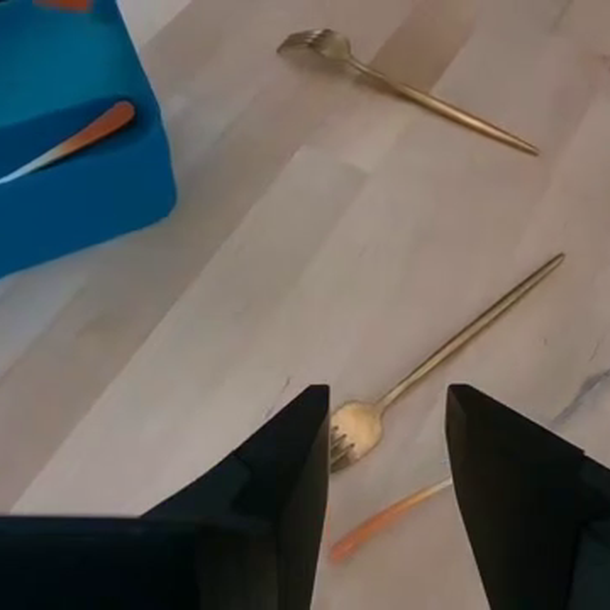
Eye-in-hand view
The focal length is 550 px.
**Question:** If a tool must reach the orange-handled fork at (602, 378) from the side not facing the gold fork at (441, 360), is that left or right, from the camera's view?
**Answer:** Right

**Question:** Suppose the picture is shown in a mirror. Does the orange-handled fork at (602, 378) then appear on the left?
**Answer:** Yes

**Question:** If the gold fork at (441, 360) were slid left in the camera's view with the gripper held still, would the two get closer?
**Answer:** Yes

